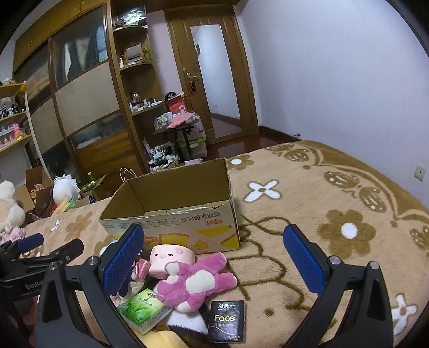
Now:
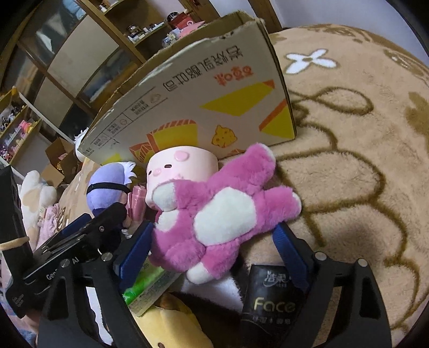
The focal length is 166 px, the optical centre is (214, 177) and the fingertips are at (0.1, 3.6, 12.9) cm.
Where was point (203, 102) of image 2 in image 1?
[196, 229]
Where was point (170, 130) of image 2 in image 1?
[174, 236]
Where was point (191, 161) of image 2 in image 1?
[183, 254]
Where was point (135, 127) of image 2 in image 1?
[155, 229]
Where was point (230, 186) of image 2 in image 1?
[204, 269]
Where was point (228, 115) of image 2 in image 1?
[206, 236]
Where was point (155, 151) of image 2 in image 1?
[159, 243]
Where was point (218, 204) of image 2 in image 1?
[198, 275]
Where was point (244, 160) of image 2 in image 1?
[211, 258]
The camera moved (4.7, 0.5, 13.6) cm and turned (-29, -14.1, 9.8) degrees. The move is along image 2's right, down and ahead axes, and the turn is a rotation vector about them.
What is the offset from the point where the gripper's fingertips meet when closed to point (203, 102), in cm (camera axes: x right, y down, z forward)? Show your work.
Match in image 1: (196, 229)
Lens distortion: too large to triangulate
Estimated depth ≈ 11.5 cm
Right of the camera ≈ -0.8 cm
Down from the camera ≈ -5.6 cm
Offset = (right, down, depth) − fingertips = (-0.8, -5.6, 11.5) − (0.1, 3.6, 12.9) = (-0.9, -9.2, -1.4) cm
Between the fingers? no
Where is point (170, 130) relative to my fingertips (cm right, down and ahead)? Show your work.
Match in image 1: (174, 236)
Lens distortion: small
Without the rotation = (174, 236) rotated by (29, 14.1, -9.8) degrees = (220, 151)
Shift in x = 220 − 170 = 50 px
Pixels from centre = 220 − 214 = 6 px
Depth = (focal length × move right − pixels from centre × move ahead) ÷ shift = (166 × 4.7 − 6 × 13.6) ÷ 50 = (780.2 − 81.6) ÷ 50 = 698.6 ÷ 50 = 14.0 cm
Right of the camera ≈ -3.9 cm
Down from the camera ≈ -4.2 cm
Offset = (right, down, depth) − fingertips = (-3.9, -4.2, 14.0) − (0.1, 3.6, 12.9) = (-4.0, -7.8, 1.1) cm
Between the fingers? no
